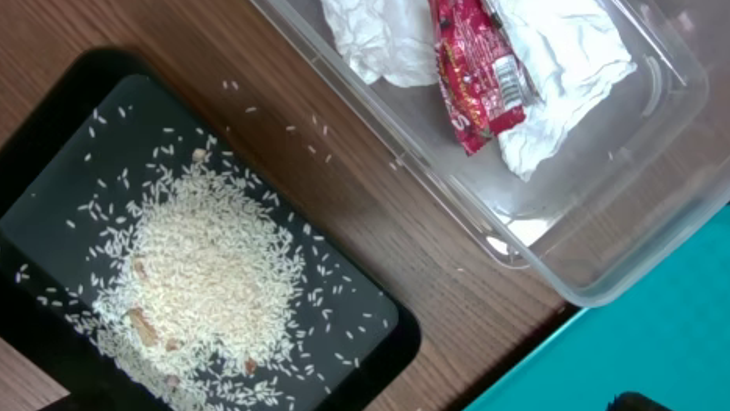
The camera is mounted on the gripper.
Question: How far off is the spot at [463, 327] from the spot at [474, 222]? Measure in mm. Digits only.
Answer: 78

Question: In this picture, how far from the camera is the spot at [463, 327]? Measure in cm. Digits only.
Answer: 36.7

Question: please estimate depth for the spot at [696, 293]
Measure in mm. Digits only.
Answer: 372

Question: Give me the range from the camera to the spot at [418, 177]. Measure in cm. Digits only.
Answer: 35.5

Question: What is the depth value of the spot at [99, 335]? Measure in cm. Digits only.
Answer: 35.0

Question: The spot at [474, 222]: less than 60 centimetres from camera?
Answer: yes

